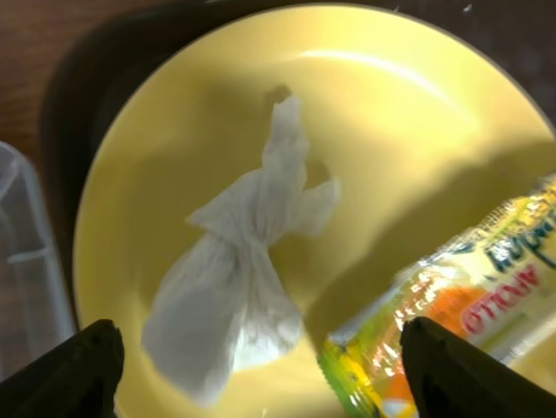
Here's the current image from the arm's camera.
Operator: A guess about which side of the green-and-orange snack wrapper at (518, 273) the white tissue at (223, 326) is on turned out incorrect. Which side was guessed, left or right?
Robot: right
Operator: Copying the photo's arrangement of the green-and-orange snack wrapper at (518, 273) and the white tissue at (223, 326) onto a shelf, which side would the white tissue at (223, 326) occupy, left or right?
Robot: left
